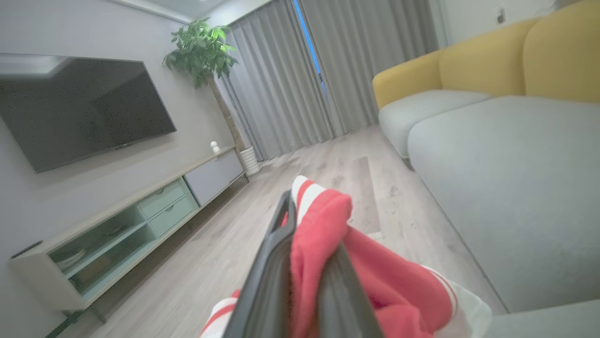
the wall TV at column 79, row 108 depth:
158cm
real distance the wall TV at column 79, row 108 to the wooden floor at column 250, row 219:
147cm
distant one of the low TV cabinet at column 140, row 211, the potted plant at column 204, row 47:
the potted plant
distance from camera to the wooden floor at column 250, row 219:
180cm
